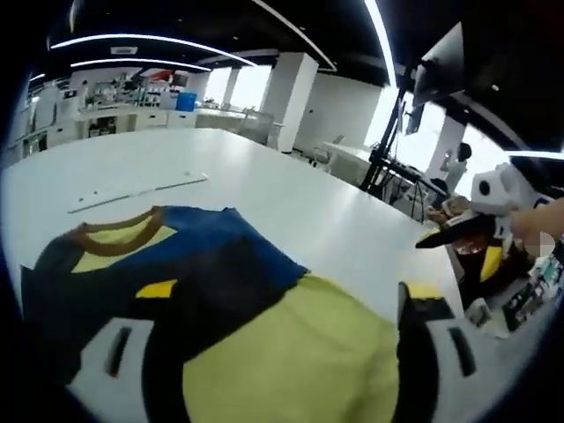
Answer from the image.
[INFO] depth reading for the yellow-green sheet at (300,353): 12.0 cm
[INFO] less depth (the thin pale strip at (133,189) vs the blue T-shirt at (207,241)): the blue T-shirt
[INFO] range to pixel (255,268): 19.4 cm
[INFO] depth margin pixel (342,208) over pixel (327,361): 31.0 cm
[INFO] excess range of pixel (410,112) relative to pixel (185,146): 81.2 cm
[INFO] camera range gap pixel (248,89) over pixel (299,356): 470.0 cm
